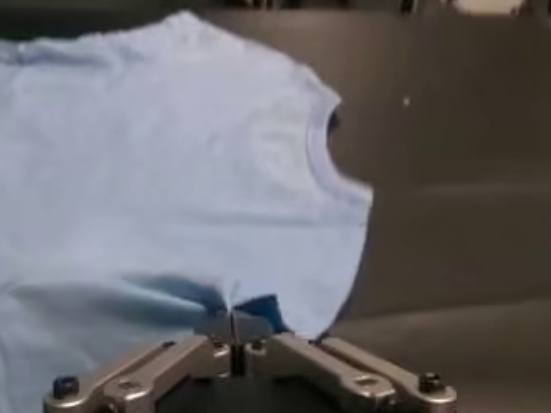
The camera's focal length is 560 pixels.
(1) Let me know the depth of the surface at <10, 396>.
Solution: 25.6 cm
(2) Let me know the depth of the surface at <39, 14>.
Solution: 66.6 cm
(3) Let me know the depth of the surface at <58, 32>.
Solution: 61.8 cm
(4) Let me know the depth of the surface at <501, 381>.
Solution: 28.6 cm
(5) Let me know the depth of the surface at <342, 214>.
Solution: 38.1 cm
(6) Let me know the depth of the surface at <354, 267>.
Solution: 34.2 cm
